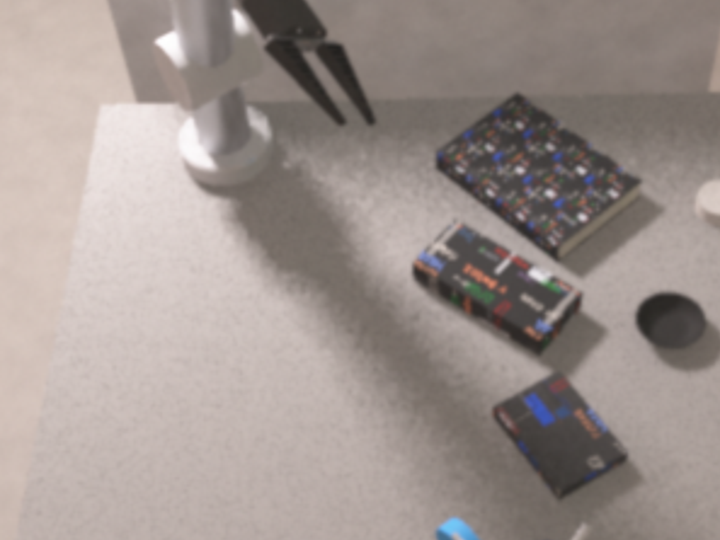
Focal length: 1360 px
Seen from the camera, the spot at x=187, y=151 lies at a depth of 6.0ft.
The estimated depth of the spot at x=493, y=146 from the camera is 5.9ft.
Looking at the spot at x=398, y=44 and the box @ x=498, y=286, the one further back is the spot at x=398, y=44.
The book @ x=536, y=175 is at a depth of 5.8ft.
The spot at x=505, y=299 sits 5.4ft from the camera.
